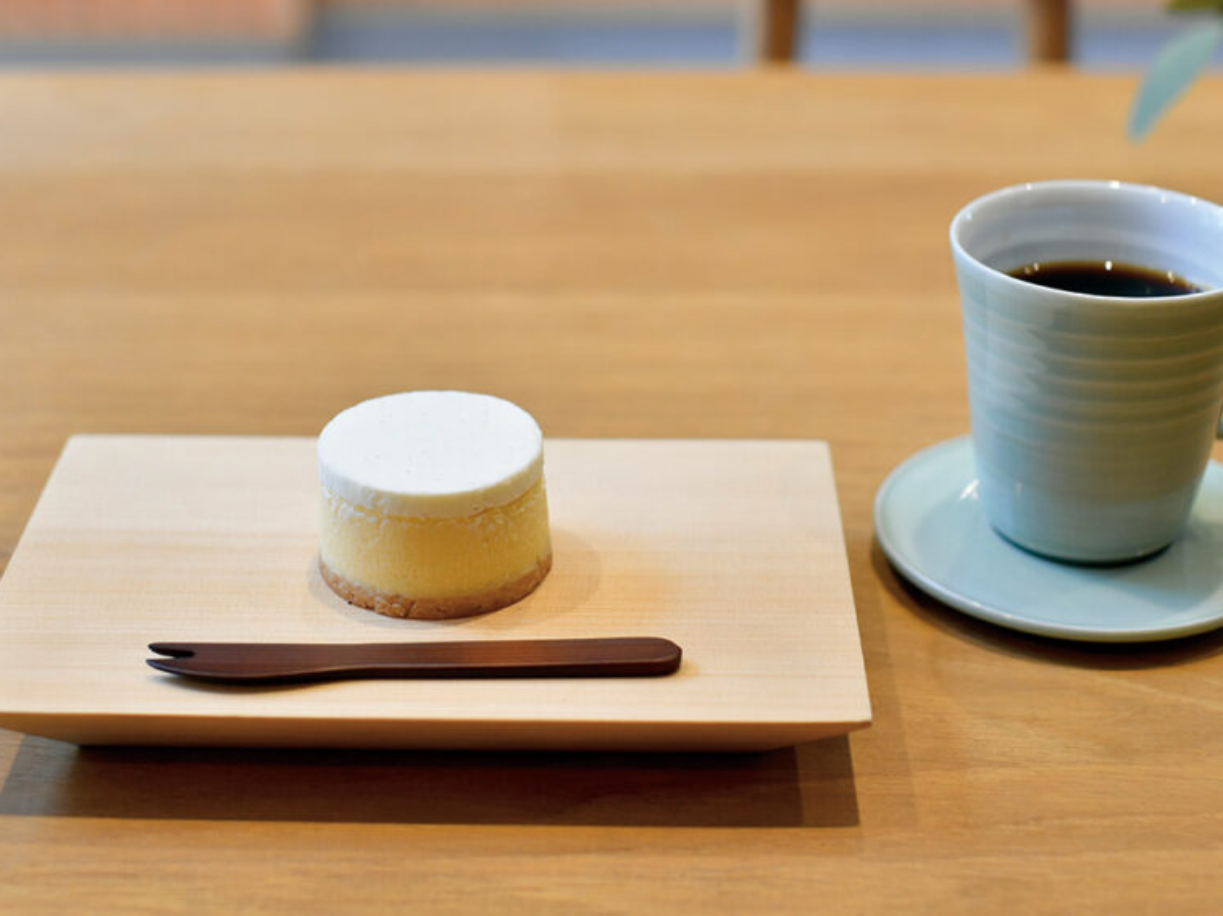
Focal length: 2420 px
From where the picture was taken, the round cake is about 24.0 inches away.
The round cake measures 2.3 inches across.
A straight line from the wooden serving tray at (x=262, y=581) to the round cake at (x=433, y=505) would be 2.2 inches long.
